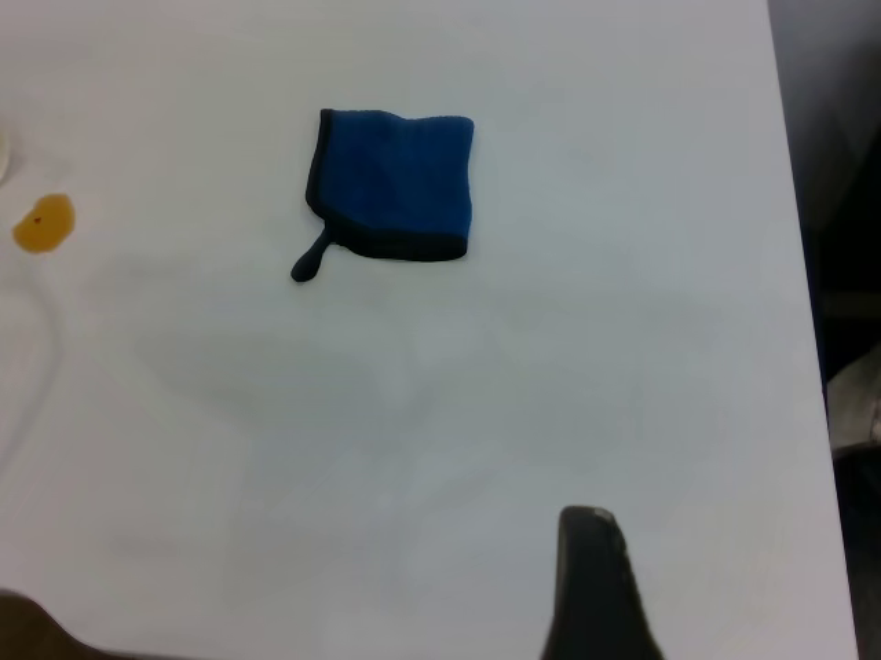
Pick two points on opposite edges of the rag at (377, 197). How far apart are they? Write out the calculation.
Physical span: about 11.4 cm
Endpoints: (305, 195), (470, 200)
Apparent span = sqrt((470 - 305)^2 + (200 - 195)^2) = 165 px
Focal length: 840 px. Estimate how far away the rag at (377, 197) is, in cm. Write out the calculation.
Distance = focal length * physical span / apparent span = 840 * 11.4 / 165 = 58.0 cm
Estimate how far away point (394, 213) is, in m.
0.570
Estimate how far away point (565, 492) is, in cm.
48.2
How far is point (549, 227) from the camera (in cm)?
57.5
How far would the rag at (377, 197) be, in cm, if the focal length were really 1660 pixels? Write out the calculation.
Distance = focal length * physical span / apparent span = 1660 * 11.4 / 165 = 114.7 cm
